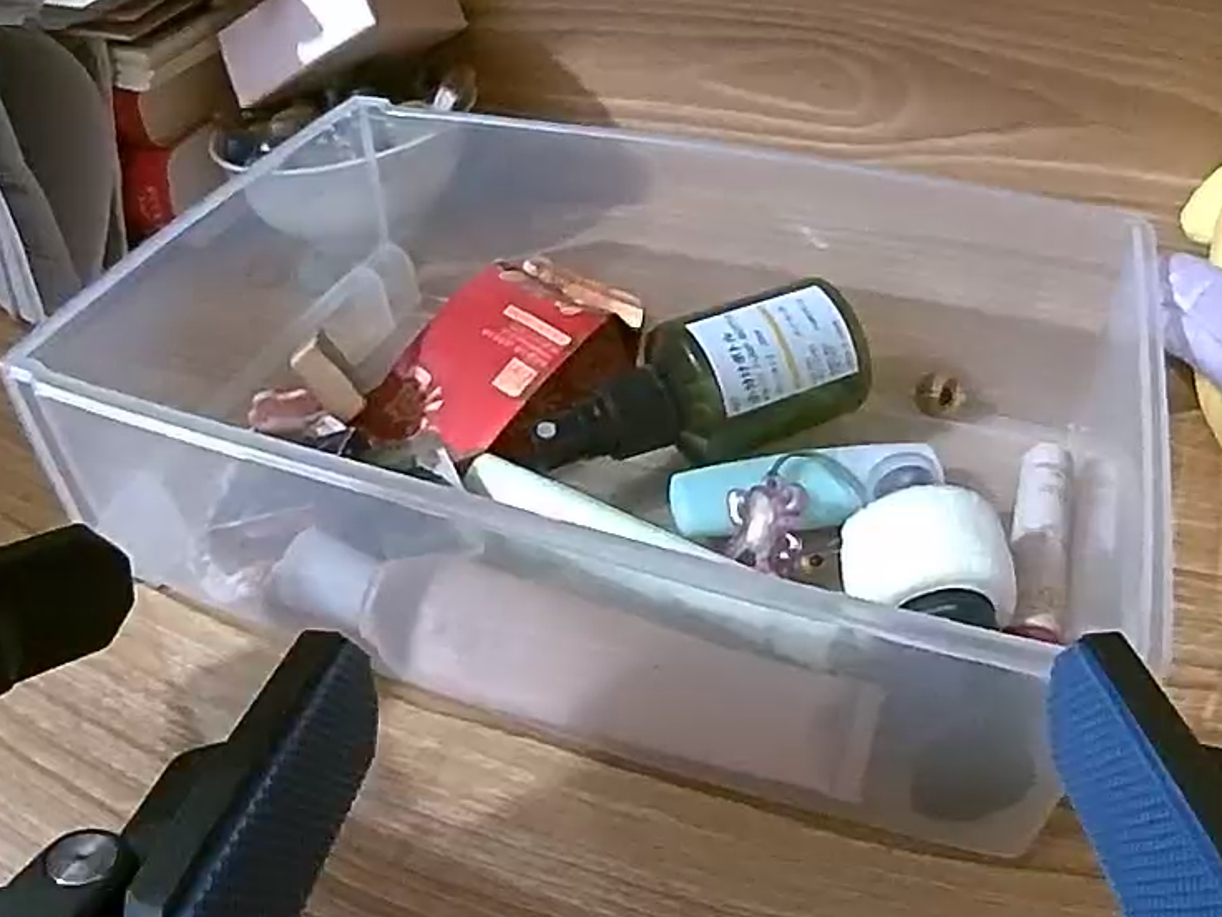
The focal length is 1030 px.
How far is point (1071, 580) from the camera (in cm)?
24.1
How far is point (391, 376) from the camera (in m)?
0.311
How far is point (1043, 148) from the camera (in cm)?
36.9
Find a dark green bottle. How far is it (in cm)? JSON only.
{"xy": [728, 381], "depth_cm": 26.8}
